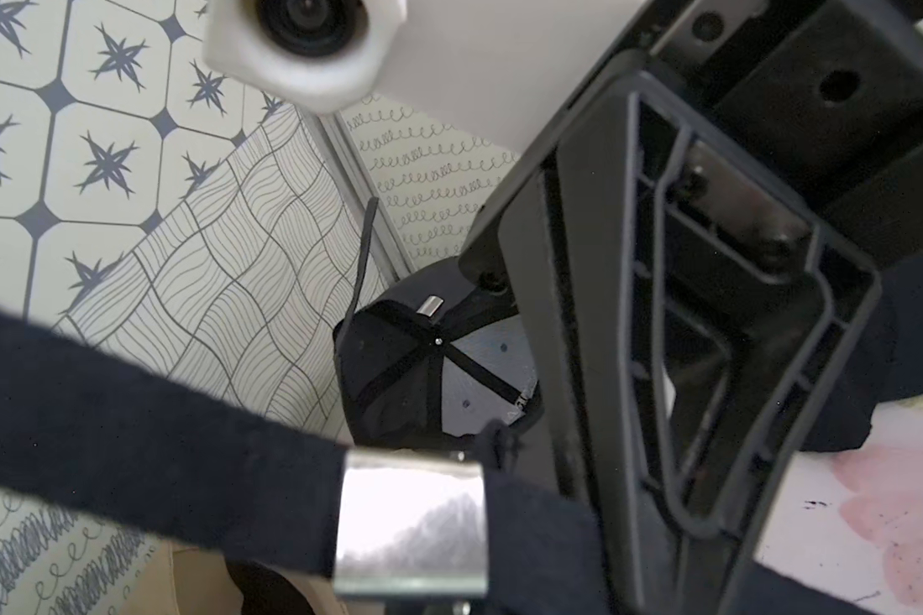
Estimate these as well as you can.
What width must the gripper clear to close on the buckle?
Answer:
1.9 centimeters
